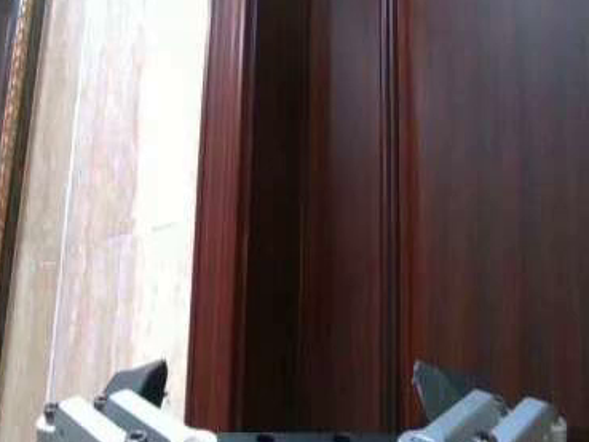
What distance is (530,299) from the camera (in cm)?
42.4

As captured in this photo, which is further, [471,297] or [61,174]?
[61,174]

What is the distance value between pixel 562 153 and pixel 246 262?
29.1 cm

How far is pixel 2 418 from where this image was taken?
2.364ft

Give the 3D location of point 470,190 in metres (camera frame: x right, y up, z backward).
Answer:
(0.154, 0.021, -0.468)

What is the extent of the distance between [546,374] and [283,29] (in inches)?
15.15

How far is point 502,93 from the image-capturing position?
0.463 metres

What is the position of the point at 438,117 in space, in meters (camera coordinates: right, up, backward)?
(0.135, 0.074, -0.497)

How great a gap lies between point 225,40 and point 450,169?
0.271 meters

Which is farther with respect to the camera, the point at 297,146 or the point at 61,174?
the point at 61,174

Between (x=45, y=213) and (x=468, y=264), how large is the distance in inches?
25.48

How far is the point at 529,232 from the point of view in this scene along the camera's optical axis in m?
0.432

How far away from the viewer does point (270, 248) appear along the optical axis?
544 mm

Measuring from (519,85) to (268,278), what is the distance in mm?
269

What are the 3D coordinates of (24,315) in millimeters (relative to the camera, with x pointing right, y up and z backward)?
(-410, -107, -764)

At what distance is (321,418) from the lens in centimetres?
50.2

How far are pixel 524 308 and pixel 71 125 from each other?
2.321ft

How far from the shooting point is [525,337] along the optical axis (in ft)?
1.385

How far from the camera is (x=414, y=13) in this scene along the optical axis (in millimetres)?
528

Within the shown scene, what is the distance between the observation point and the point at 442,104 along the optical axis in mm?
496
